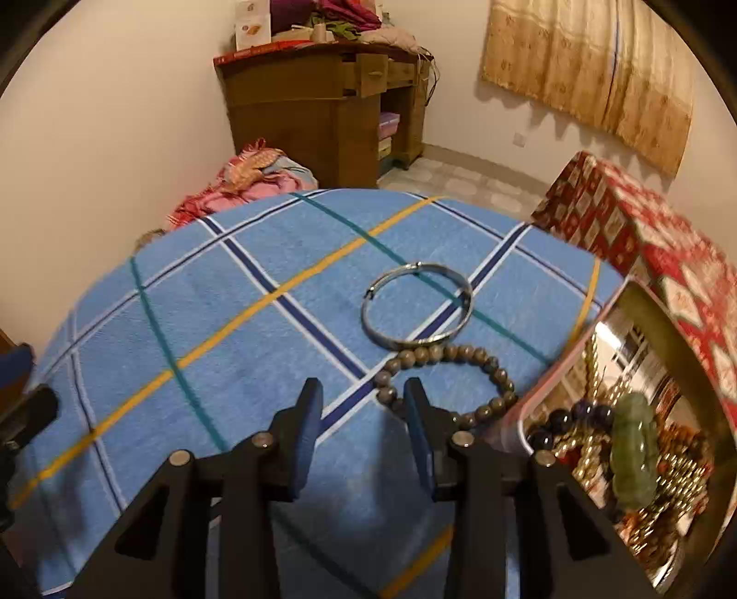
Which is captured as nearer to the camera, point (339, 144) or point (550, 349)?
point (550, 349)

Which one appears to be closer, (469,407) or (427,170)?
(469,407)

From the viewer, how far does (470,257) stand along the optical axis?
0.186 meters

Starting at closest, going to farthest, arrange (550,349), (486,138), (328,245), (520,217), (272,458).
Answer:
1. (272,458)
2. (550,349)
3. (328,245)
4. (520,217)
5. (486,138)

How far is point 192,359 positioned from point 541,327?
21.0 centimetres

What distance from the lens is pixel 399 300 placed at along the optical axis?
0.166m

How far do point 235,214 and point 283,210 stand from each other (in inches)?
1.72

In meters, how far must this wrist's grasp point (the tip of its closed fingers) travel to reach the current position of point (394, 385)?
0.016

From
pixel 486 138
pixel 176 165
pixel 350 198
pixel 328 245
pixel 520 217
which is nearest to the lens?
pixel 328 245

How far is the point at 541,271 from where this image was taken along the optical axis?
178 millimetres

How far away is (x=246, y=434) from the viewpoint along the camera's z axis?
0.380 feet

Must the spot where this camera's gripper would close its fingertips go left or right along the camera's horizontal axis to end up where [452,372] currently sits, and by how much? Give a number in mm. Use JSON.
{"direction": "right", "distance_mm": 46}

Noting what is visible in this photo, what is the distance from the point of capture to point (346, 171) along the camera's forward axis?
98.9 centimetres

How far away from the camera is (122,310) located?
15.1 centimetres

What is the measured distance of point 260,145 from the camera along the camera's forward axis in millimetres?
881

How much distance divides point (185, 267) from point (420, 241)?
0.172m

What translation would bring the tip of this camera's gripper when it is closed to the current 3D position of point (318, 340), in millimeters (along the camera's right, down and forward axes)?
(-23, -23, 19)

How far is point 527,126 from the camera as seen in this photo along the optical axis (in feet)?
4.174

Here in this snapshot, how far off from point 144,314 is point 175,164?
3.456ft

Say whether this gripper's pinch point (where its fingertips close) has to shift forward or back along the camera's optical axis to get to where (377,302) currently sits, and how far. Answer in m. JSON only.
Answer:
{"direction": "forward", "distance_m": 0.036}

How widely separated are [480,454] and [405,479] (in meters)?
0.054

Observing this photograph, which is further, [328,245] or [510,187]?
[510,187]

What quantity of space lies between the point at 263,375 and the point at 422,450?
0.091 m

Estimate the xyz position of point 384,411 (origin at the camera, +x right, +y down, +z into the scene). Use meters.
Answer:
(0.012, 0.045, 0.125)

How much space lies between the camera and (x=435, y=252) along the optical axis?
0.189m

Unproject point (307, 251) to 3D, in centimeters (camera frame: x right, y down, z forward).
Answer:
(-3.6, -4.3, 18.6)

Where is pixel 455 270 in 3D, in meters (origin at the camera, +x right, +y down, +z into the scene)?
(0.063, -0.029, 0.177)
